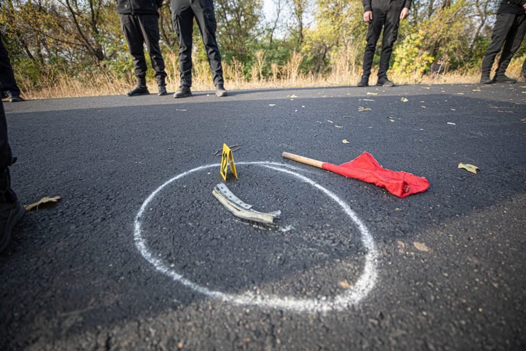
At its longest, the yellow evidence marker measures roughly 0.13 m.
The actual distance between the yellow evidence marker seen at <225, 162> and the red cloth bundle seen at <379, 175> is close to 0.52 m.
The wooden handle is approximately 0.02 m in width.
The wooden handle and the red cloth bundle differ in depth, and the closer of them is the red cloth bundle.
